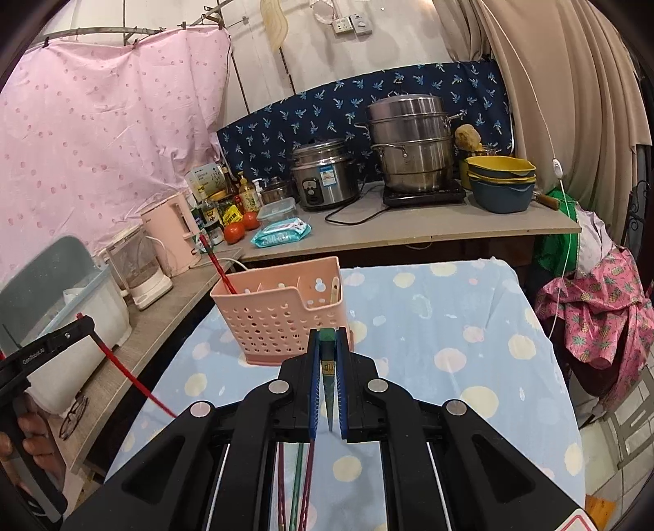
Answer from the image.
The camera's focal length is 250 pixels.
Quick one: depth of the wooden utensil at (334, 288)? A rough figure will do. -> That's 38 cm.
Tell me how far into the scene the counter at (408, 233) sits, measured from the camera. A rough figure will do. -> 64 cm or so.
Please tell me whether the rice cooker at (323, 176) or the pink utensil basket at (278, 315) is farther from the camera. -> The rice cooker is further away.
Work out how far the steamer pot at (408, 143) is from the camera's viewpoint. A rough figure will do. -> Looks like 66 cm.
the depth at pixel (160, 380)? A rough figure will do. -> I'd say 40 cm.
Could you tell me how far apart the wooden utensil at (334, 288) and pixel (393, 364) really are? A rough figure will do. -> I'd say 14 cm.
